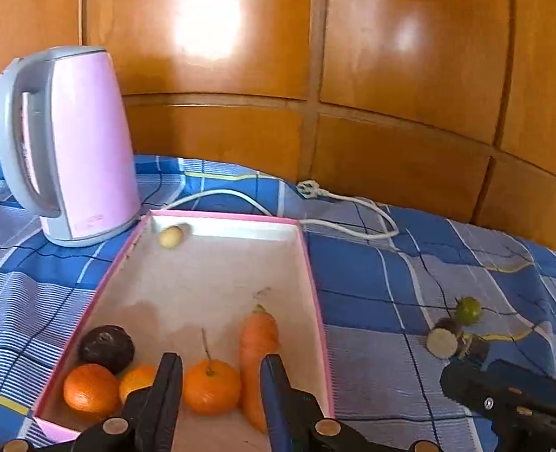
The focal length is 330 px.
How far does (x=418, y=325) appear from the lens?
1.059 ft

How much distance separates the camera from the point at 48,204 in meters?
0.302

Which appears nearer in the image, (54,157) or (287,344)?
(287,344)

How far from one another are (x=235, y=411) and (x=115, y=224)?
0.894 ft

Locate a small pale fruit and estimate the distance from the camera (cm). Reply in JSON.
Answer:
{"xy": [169, 237], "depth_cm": 37.3}

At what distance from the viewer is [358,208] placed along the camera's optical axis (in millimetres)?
521

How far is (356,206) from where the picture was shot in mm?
527

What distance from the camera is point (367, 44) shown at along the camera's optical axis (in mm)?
474

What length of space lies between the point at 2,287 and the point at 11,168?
13.6cm

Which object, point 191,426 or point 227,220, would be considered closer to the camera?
point 191,426

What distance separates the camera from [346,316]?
1.043 ft

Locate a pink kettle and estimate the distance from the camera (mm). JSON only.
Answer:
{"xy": [71, 147], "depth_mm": 303}

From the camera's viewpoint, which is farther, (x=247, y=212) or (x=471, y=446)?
(x=247, y=212)

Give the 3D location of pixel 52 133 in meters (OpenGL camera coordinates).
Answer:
(-0.230, 0.108, -0.283)

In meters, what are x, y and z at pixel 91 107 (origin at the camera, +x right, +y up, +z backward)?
(-0.194, 0.138, -0.307)

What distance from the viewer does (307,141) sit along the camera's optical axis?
1.818 feet

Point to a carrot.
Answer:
[259, 359]

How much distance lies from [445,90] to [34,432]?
70.3 centimetres

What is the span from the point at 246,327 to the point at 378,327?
14.6 cm

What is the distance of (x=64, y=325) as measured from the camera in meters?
0.243

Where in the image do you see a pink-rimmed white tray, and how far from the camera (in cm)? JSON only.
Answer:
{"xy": [306, 266], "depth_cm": 32.4}

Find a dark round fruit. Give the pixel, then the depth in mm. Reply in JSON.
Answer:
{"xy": [107, 349], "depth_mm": 203}
